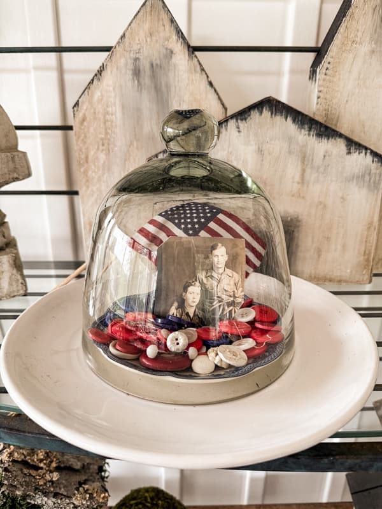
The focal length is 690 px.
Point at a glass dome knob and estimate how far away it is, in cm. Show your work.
Location: (190, 131)
Edge pixels: (160, 130), (218, 132)
Apparent span = √((218 - 160)² + (132 - 130)²) = 58 px
Actual span ≈ 4.0 cm
Distance = focal length · actual span / apparent span = 690 · 4.0 / 58 = 47.6 cm
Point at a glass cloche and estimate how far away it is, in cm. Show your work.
Location: (186, 277)
Edge pixels: (186, 112), (189, 402)
Apparent span = √((189 - 186)² + (402 - 112)²) = 290 px
Actual span ≈ 20.4 cm
Distance = focal length · actual span / apparent span = 690 · 20.4 / 290 = 48.5 cm
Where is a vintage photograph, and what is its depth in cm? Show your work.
Location: (200, 278)
Edge pixels: (154, 308), (244, 252)
Apparent span = √((244 - 154)² + (308 - 252)²) = 106 px
Actual span ≈ 7.4 cm
Distance = focal length · actual span / apparent span = 690 · 7.4 / 106 = 48.2 cm
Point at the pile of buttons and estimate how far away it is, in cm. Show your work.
Location: (188, 338)
Edge pixels: (93, 340), (282, 336)
Apparent span = √((282 - 93)² + (340 - 336)²) = 189 px
Actual span ≈ 12.9 cm
Distance = focal length · actual span / apparent span = 690 · 12.9 / 189 = 47.1 cm
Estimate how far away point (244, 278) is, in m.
0.493
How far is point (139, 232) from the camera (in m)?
0.490
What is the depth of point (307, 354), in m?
0.508
